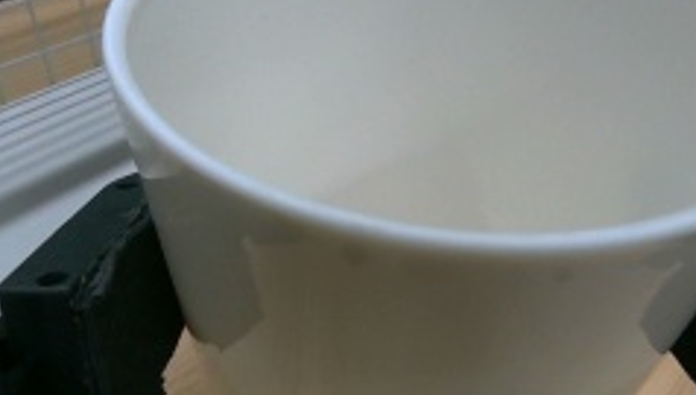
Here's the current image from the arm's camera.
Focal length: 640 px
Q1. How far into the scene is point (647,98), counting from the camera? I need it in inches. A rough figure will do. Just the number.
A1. 4

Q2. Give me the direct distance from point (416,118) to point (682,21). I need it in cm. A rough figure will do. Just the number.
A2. 5

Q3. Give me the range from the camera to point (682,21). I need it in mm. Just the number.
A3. 88

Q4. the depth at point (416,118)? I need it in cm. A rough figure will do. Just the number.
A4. 13

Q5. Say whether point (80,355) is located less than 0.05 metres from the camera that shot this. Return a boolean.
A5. False

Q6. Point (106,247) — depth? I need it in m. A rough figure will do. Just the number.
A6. 0.08

